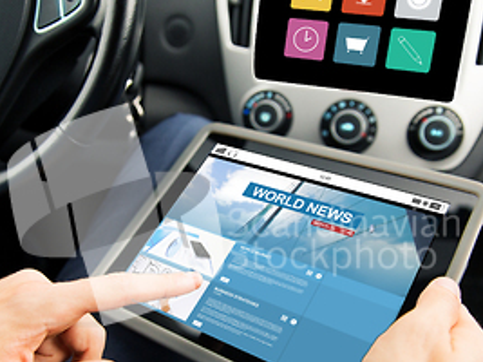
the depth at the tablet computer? 390 millimetres
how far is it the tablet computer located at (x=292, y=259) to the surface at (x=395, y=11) 193 millimetres
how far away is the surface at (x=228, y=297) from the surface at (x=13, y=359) 132 millimetres
